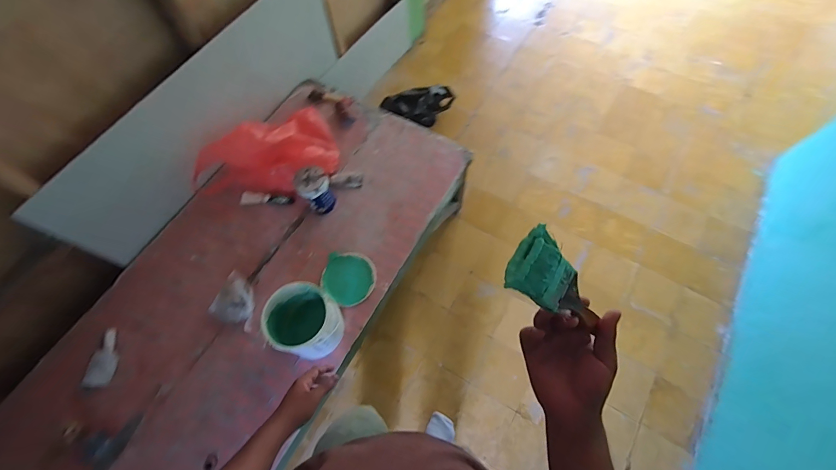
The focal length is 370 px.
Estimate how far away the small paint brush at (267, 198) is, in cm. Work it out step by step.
Edges: (240, 199), (294, 198)
True size parallel to the image plane ≈ 19.7 cm
Apparent size = sqrt((294 - 240)^2 + (199 - 198)^2) = 54 px
Depth = focal length * true size / apparent size = 370 * 19.7 / 54 = 135.0 cm
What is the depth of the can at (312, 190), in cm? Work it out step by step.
Edges: (298, 171), (334, 207)
True size parallel to the image plane ≈ 17.8 cm
Apparent size = sqrt((334 - 298)^2 + (207 - 171)^2) = 51 px
Depth = focal length * true size / apparent size = 370 * 17.8 / 51 = 129.1 cm
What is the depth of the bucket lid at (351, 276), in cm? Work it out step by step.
Edges: (320, 280), (376, 280)
True size parallel to the image plane ≈ 18.4 cm
Apparent size = 376 - 320 = 56 px
Depth = focal length * true size / apparent size = 370 * 18.4 / 56 = 121.6 cm
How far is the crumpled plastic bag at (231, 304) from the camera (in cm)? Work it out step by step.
Edges: (245, 278), (220, 320)
True size parallel to the image plane ≈ 15.4 cm
Apparent size = sqrt((245 - 220)^2 + (320 - 278)^2) = 49 px
Depth = focal length * true size / apparent size = 370 * 15.4 / 49 = 116.3 cm
